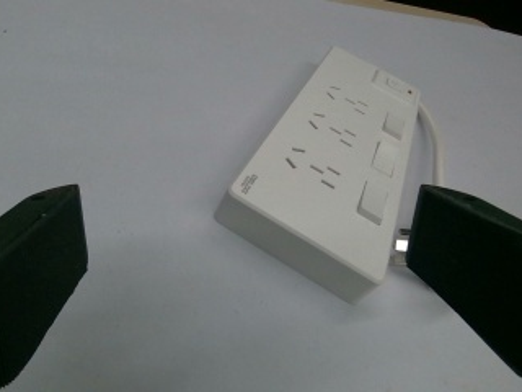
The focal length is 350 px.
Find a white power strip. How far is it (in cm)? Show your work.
Pixel: (310, 203)
Edge pixels: (275, 129), (398, 206)
Span in pixels = √((398 − 275)² + (206 − 129)²) = 145 px
Actual span ≈ 8.3 cm
Distance from the camera = focal length × actual span / span in pixels = 350 × 8.3 / 145 = 20.0 cm
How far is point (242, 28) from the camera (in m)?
0.33
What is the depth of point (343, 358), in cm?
16.2
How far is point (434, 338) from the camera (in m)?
0.18
